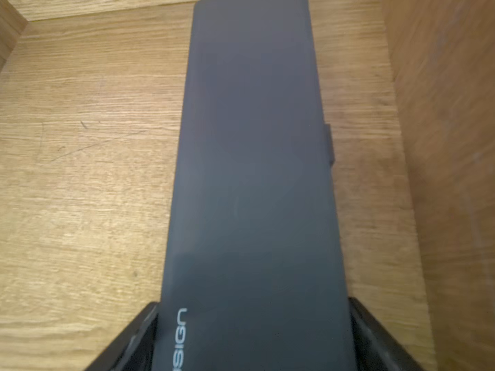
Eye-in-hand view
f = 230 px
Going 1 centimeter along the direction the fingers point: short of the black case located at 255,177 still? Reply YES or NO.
YES.

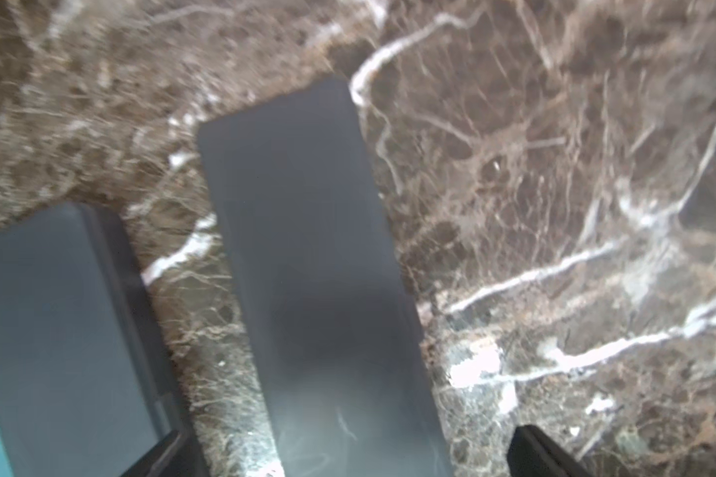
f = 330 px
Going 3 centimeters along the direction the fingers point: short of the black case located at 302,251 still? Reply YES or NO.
YES.

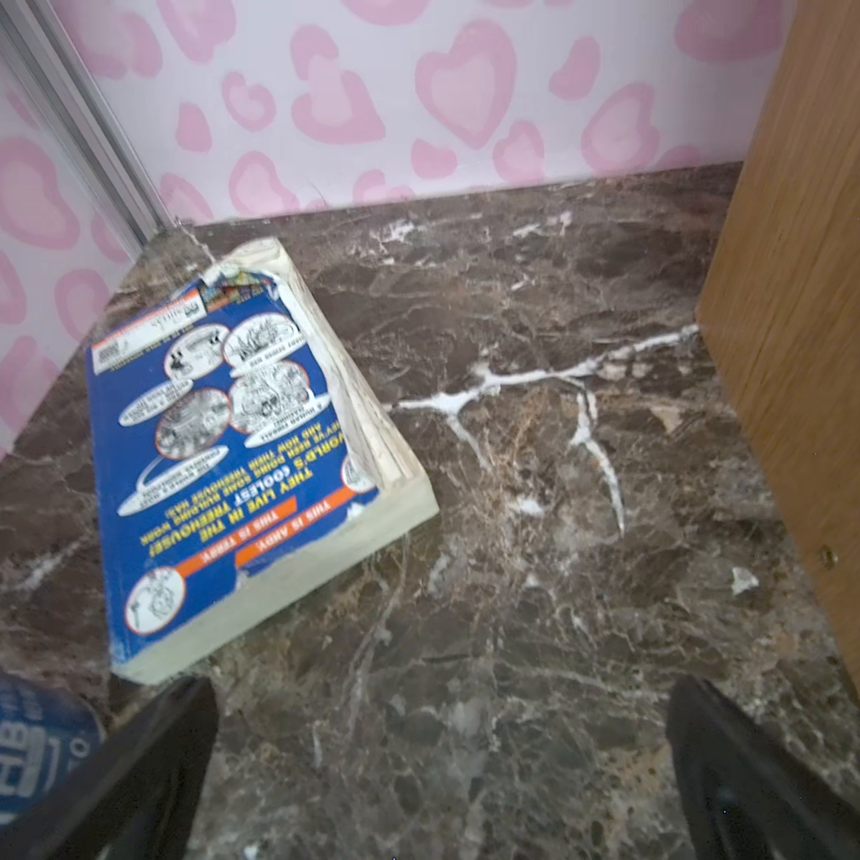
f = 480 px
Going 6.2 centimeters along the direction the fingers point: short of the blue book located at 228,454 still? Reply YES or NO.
YES.

